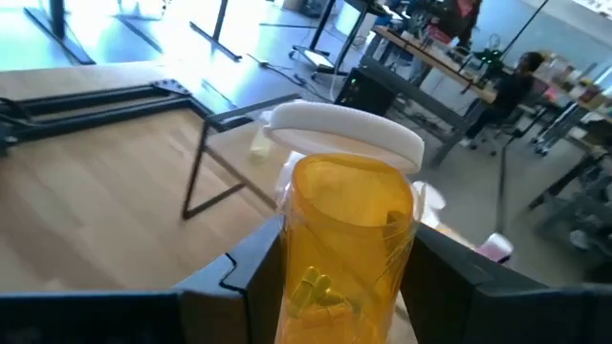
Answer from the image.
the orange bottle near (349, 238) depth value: 8.1 centimetres
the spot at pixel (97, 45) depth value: 228.8 centimetres
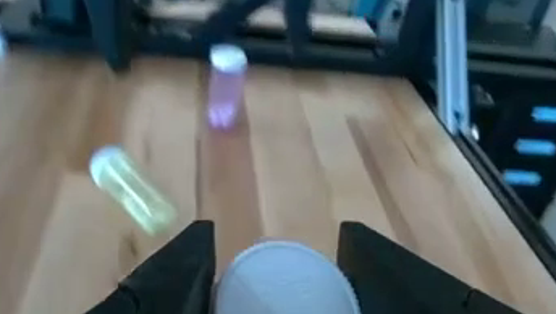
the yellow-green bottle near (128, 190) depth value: 32.7 centimetres
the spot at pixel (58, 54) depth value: 49.5 centimetres
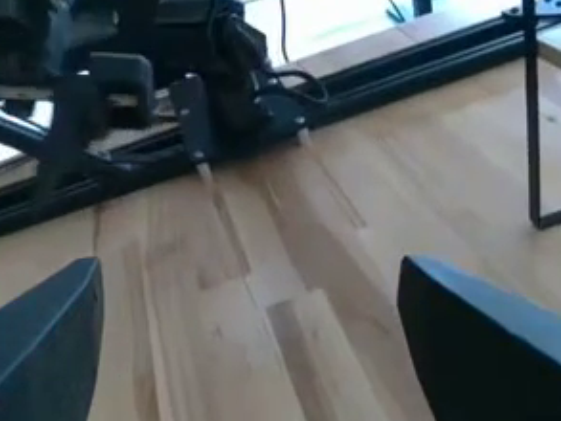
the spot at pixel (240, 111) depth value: 62.4 centimetres
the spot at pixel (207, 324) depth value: 46.1 centimetres
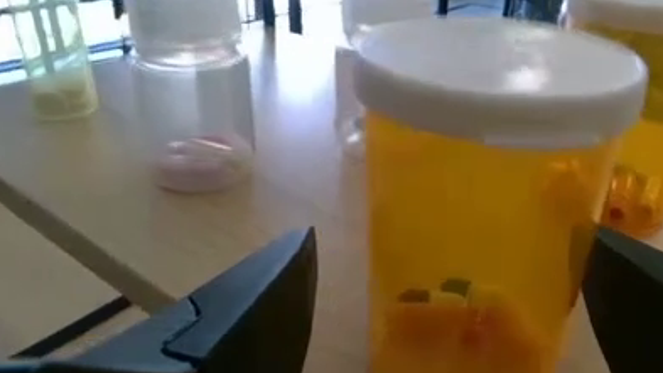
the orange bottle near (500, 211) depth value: 7.5 centimetres
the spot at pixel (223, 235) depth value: 15.7 centimetres
